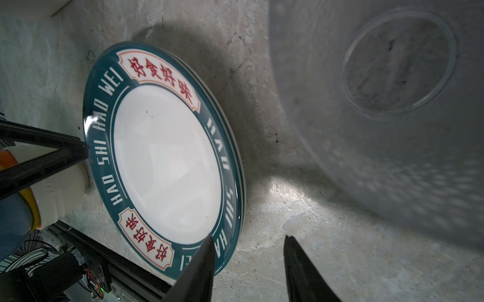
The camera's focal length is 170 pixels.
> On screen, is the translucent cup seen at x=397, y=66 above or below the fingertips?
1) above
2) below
1)
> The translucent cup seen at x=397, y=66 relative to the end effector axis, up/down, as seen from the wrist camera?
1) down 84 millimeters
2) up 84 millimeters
2)
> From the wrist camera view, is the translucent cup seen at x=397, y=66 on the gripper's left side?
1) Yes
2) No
2)
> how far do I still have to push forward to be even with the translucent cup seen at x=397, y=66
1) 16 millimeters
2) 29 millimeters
2)
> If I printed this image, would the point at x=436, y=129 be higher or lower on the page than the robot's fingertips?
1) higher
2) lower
1)
